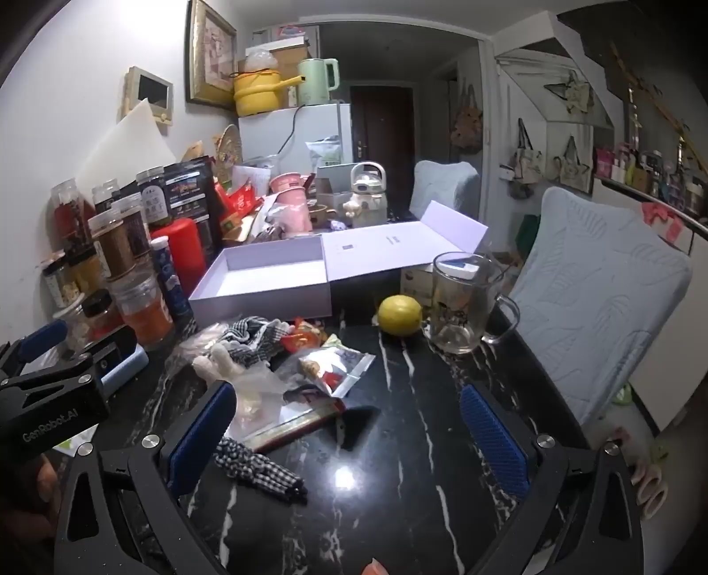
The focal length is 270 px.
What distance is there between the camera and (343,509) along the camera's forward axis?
17.8 cm

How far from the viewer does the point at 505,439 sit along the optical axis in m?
0.07

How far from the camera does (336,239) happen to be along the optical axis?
1.732ft

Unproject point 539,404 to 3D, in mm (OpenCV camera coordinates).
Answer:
(220, 118, 242)

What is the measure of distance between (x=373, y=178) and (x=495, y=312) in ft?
1.52

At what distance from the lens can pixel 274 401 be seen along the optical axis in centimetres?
21.7

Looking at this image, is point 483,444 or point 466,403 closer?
point 483,444

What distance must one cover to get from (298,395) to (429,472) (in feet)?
0.51

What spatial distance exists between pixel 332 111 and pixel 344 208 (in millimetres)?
641

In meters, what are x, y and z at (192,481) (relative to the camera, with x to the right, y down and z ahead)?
(-0.051, 0.059, 0.064)

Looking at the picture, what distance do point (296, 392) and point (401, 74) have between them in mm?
3979

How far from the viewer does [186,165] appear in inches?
18.14

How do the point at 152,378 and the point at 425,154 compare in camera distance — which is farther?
the point at 425,154

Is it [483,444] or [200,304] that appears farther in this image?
[200,304]

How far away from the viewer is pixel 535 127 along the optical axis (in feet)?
4.85

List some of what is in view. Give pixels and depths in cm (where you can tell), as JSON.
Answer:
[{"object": "cream plush toy", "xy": [221, 363], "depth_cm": 26.8}, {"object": "lemon", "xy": [401, 315], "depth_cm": 33.7}, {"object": "checked cloth", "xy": [252, 336], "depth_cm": 32.7}, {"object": "small checked scrunchie", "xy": [261, 469], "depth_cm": 18.9}, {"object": "open white box", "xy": [266, 283]}, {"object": "glass mug", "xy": [465, 301]}]

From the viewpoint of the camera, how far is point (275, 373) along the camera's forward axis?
26.9 cm

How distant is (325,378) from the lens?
0.23 meters
